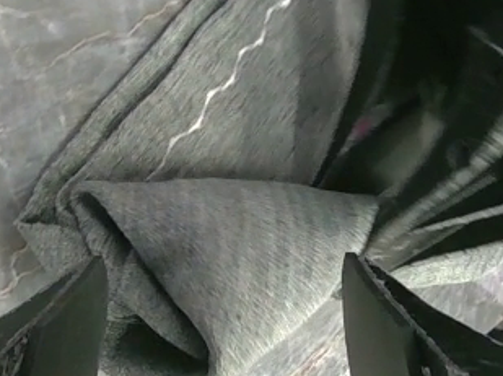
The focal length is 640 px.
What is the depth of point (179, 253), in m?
0.188
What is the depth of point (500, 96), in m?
0.174
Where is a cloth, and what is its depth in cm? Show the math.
Position in the image: (183, 181)
Edges: (154, 43), (369, 230)
Size in the image = √((369 − 154)² + (230 − 43)²) = 285 px
Real size ≈ 9.8 cm
Distance = focal length × real size / size in the image = 640 × 9.8 / 285 = 22.0 cm
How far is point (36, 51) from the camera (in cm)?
17.6
